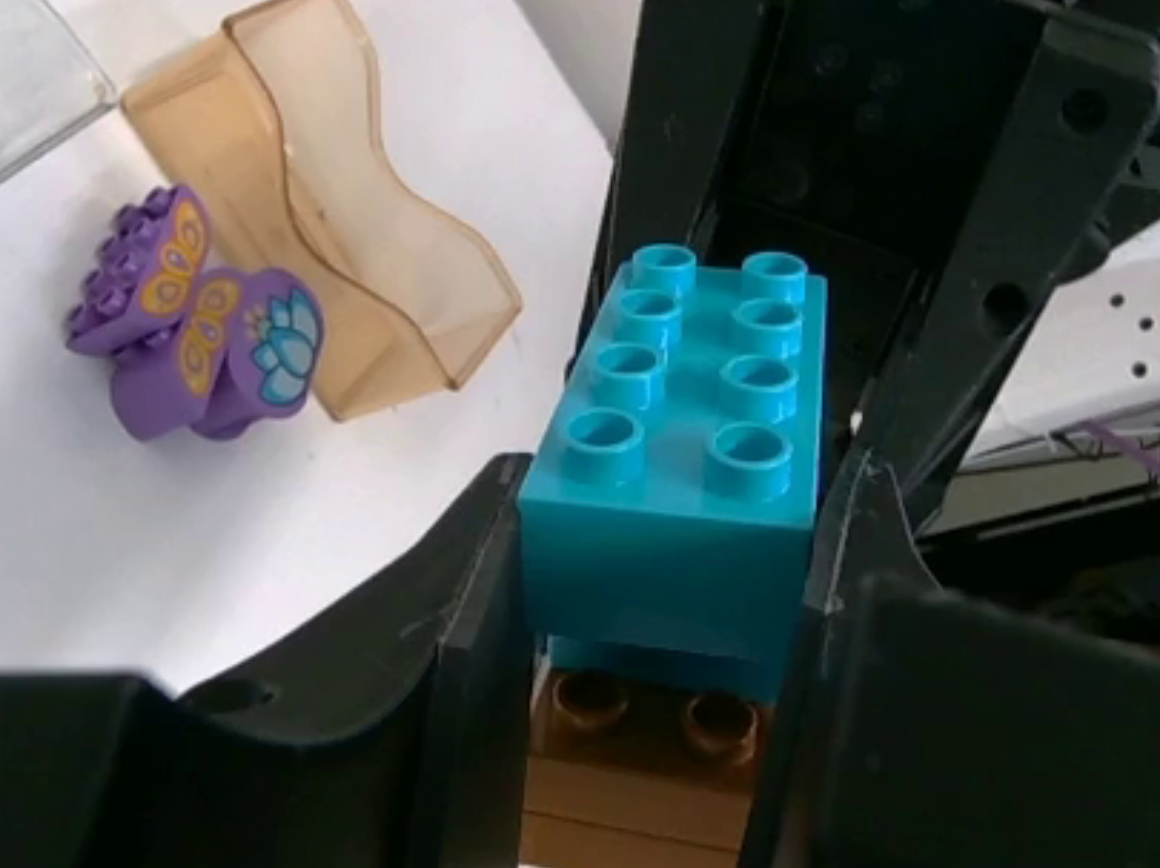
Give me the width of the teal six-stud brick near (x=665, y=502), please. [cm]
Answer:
Around 2.9 cm, I'd say.
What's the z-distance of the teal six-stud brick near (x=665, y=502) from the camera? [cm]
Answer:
It's about 11.7 cm away.
